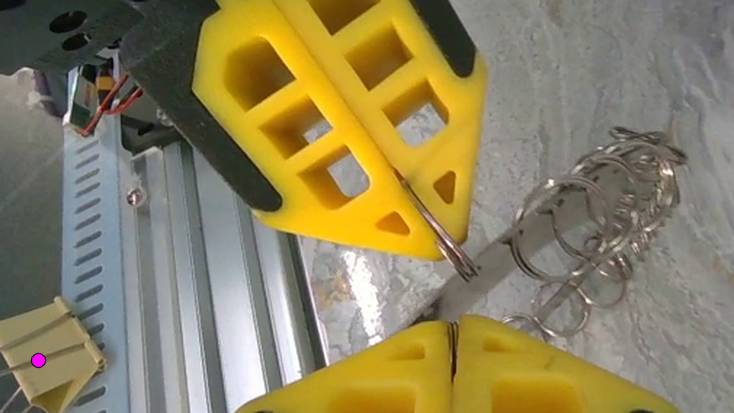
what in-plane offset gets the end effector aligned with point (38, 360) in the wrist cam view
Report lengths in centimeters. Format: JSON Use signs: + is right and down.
{"right_cm": -19.5, "down_cm": 14.0}
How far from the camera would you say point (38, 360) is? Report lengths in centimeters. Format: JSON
{"estimate_cm": 26.8}
